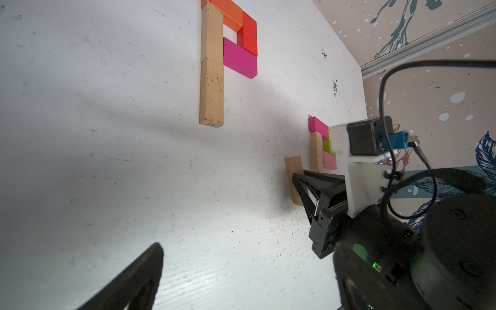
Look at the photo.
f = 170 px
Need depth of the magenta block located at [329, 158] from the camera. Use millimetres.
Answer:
It's about 378 mm away.
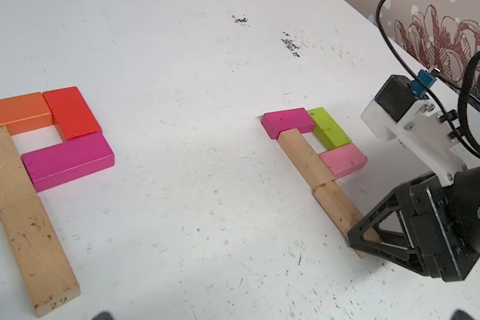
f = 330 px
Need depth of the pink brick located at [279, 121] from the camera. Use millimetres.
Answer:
It's about 390 mm away.
